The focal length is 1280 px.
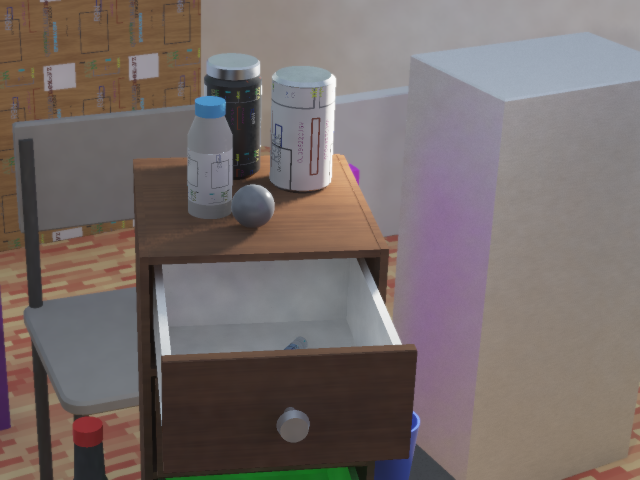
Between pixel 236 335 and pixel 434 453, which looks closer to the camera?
pixel 236 335

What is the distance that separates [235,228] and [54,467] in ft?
5.82

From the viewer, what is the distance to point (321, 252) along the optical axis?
1220mm

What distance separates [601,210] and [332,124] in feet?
4.62

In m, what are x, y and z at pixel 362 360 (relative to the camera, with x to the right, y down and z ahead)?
(0.036, 0.101, 1.069)

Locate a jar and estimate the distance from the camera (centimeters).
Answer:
[240, 106], 133.6 centimeters

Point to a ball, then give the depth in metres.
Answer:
(252, 206), 1.237 metres

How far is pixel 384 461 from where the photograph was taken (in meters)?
1.65

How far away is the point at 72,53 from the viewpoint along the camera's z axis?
3.75 metres

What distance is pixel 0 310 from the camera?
2877mm

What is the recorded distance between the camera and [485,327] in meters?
2.59

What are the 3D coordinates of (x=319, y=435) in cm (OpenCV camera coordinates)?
(0.0, 16.7, 109.4)

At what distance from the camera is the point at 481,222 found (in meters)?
2.52

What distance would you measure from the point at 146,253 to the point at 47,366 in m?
1.26

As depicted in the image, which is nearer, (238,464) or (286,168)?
(238,464)

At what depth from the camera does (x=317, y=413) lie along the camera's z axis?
1.08 meters

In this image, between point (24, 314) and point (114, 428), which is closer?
point (24, 314)

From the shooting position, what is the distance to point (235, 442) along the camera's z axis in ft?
3.55

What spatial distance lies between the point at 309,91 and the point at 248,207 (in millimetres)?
146
